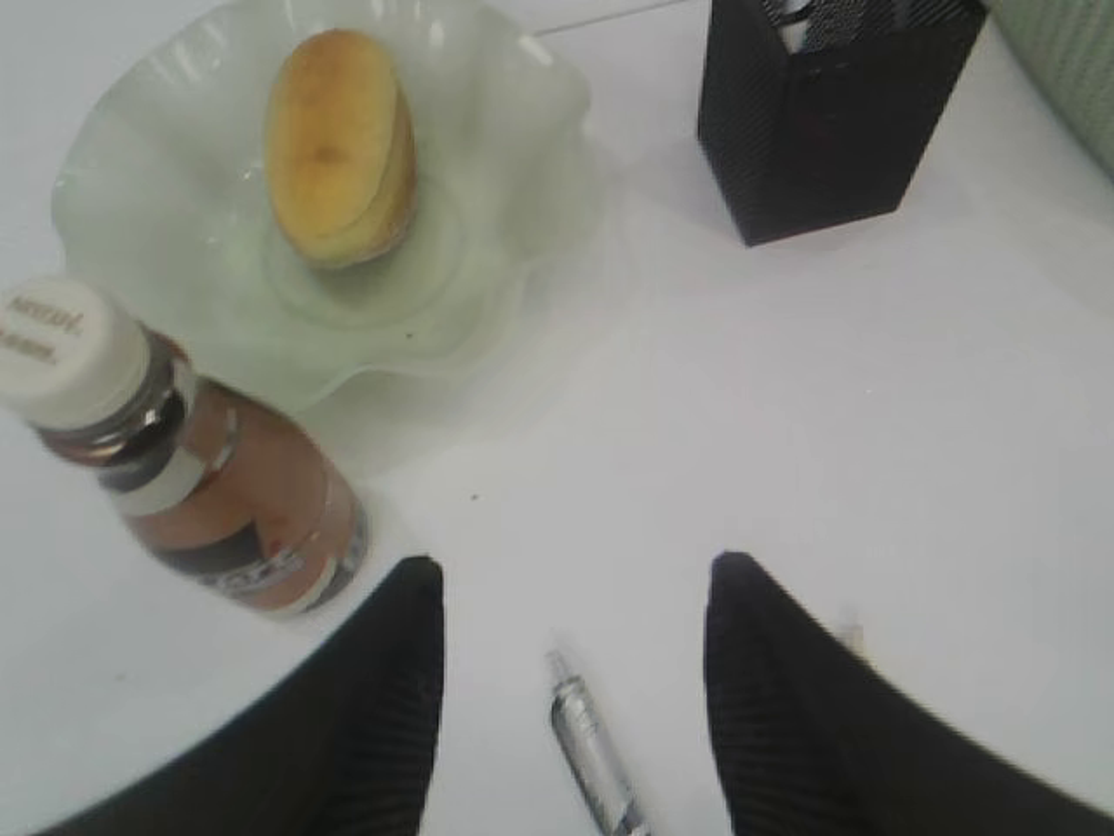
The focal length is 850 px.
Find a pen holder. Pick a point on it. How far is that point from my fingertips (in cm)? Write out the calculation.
Where the fingertips would meet: pixel (575, 614), depth ≈ 12.0 cm
Pen holder: pixel (813, 129), depth ≈ 31.9 cm
Forward = object depth − fingertip depth = 31.9 − 12.0 = 19.9 cm
Right of the fingertips ≈ 9.2 cm
Down from the fingertips ≈ -12.8 cm
Straight-line distance = √(forward² + right² + down²) = √(19.9² + 9.2² + (-12.8)²) = 25.4 cm
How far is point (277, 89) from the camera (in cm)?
35.7
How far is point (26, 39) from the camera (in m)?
0.460
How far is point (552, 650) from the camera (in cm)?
30.6
